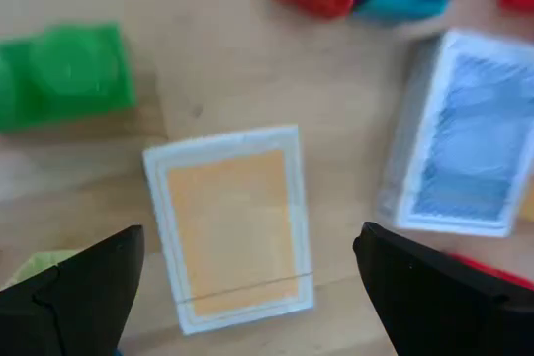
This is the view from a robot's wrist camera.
- Compared with the orange card at (233,222), is the blue card at (466,148) further right or left in the photo?
- right
- gripper needs to close in on the blue card at (466,148) — up or down in the frame?
- up
- Would a 1 inch advance along the gripper axis move the fingertips beyond the level of the blue card at (466,148)? Answer yes or no.
- no
